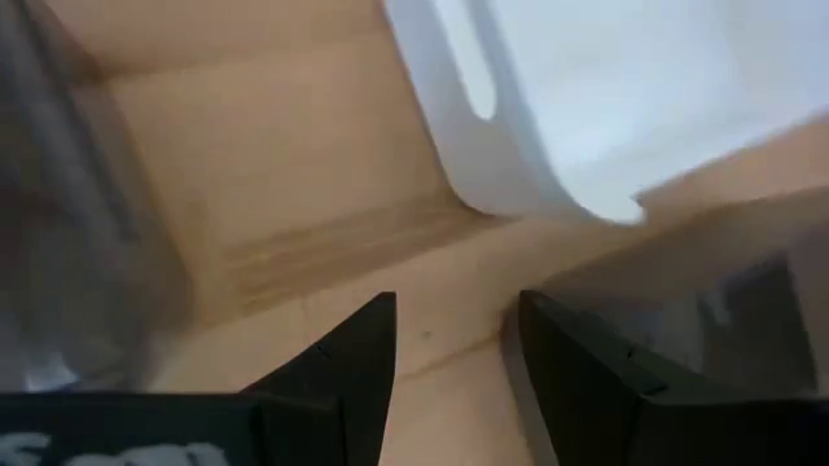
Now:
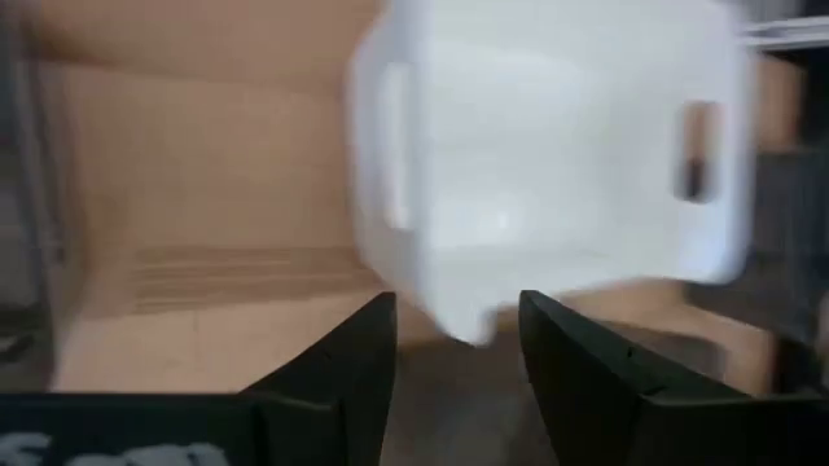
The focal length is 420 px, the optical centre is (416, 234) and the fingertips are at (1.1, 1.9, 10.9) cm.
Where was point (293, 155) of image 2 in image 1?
[353, 108]
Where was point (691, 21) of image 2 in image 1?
out of view
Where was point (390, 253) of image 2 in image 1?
[487, 153]
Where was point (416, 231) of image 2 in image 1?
[509, 105]
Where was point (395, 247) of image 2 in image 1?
[490, 141]
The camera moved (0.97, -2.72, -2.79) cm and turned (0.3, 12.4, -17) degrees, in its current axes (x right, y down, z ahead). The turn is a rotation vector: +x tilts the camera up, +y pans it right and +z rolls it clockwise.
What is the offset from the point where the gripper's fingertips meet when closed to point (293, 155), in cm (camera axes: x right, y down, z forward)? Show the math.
Same point in image 1: (353, 108)
Lens distortion: small
Corrected for the turn = (353, 108) rotated by (-0.3, -12.4, 17) degrees = (299, 77)
Shift in y = 77 - 155 = -78 px
Pixels from centre = 77 - 234 = -157 px
Depth = (focal length * move down - pixels from centre * move ahead) / shift = (420 * (-2.72) - (-157) * (-2.79)) / (-78) = (-1142.4 - 438.03) / (-78) = -1580.43 / (-78) = 20.3 cm
Right of the camera = (x - centre x) * depth / focal length = (293 - 416) * 20.3 / 420 = -5.9 cm
Down from the camera = (y - centre y) * depth / focal length = (155 - 234) * 20.3 / 420 = -3.8 cm
Offset = (right, down, depth) - fingertips = (-5.9, -3.8, 20.3) - (1.1, 1.9, 10.9) = (-7.0, -5.7, 9.4) cm
Is that point where the fingertips would close? no
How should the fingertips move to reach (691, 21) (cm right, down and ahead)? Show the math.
Same point in image 1: out of view, so can't triangulate
Estimated depth: about 22.0 cm
Right of the camera: about 14.6 cm
Down from the camera: about -11.3 cm
Offset = (right, down, depth) - fingertips = (14.6, -11.3, 22.0) - (1.1, 1.9, 10.9) = (13.5, -13.2, 11.1) cm
Is that point where the fingertips would close? no
